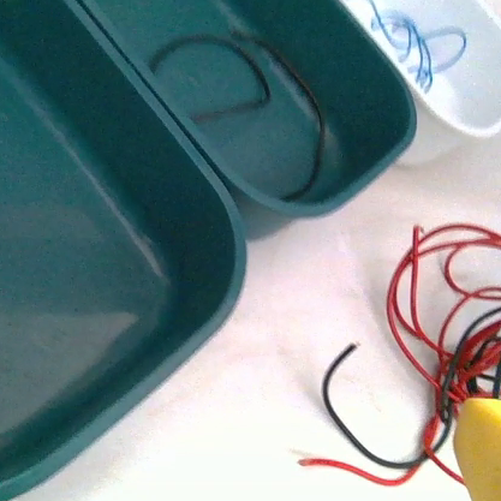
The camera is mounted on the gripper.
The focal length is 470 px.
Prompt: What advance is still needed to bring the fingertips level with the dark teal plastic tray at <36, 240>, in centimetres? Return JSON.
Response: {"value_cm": 13.7}

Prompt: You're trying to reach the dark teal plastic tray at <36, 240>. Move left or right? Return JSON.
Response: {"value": "left"}

